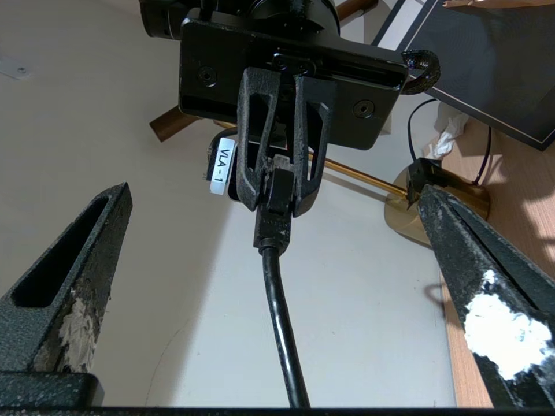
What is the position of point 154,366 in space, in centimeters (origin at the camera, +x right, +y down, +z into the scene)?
(-13.1, 16.8, 38.1)

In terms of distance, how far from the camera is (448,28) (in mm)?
462

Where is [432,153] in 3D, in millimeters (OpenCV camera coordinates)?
(301, -105, 763)

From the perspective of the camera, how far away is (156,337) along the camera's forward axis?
39.8cm

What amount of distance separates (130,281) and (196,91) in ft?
0.974

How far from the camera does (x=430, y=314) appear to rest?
591 millimetres

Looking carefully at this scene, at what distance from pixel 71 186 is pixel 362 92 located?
0.390m

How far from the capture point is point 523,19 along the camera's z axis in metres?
0.462

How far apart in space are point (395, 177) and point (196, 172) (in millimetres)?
394

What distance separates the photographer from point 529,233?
1.735ft

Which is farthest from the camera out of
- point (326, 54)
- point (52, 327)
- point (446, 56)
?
point (446, 56)

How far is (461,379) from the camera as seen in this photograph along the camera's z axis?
0.531 meters

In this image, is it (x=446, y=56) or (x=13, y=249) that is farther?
(x=446, y=56)

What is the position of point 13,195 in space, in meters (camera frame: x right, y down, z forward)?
(-0.305, -0.014, 0.403)

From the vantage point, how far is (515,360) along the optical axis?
0.265 ft

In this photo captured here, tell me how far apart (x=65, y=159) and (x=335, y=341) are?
0.420m

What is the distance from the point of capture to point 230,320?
44.4 centimetres

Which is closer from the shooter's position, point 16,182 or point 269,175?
point 269,175

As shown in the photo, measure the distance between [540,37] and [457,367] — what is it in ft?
1.436

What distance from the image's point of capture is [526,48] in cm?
48.0

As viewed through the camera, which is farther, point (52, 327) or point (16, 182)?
point (16, 182)

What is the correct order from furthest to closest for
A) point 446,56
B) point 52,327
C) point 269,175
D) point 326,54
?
point 446,56 → point 326,54 → point 269,175 → point 52,327

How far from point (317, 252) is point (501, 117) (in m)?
0.306
